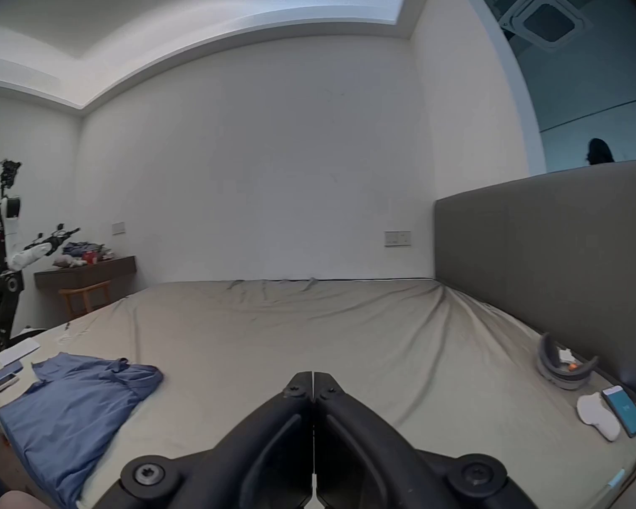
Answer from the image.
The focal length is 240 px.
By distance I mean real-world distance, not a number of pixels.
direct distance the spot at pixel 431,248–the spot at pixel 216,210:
1.44 metres
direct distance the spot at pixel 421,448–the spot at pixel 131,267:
2.08 metres
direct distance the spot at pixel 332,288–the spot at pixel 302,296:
0.19 metres
